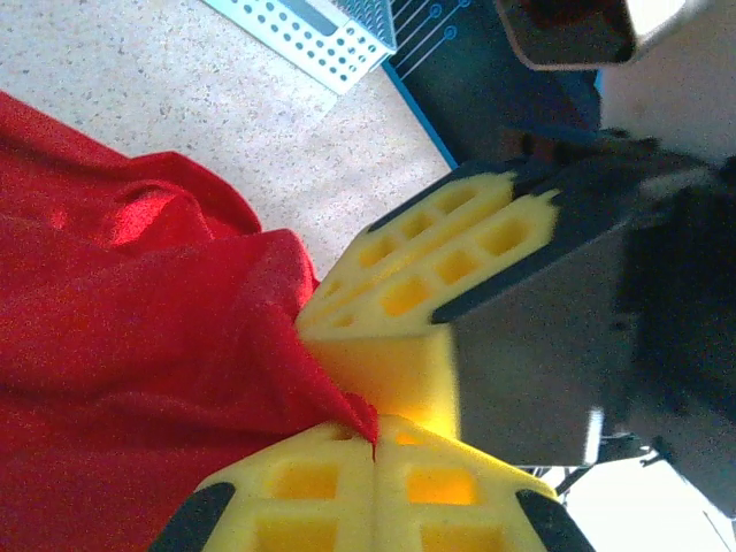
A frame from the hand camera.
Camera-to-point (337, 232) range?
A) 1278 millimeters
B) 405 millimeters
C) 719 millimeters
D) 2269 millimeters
B

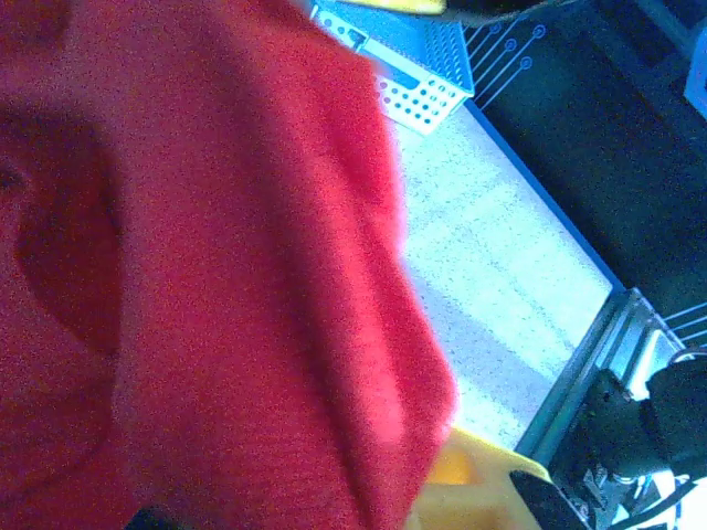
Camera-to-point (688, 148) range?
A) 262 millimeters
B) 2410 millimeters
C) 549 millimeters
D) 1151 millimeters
C

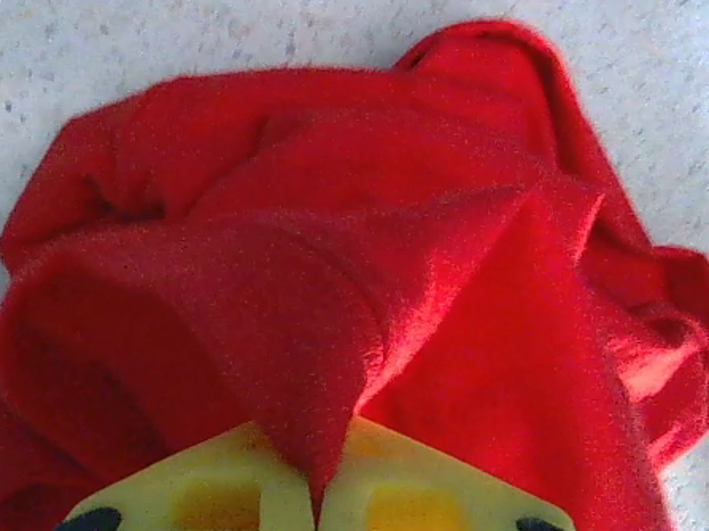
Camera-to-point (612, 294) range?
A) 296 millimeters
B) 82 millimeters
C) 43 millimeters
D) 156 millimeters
A

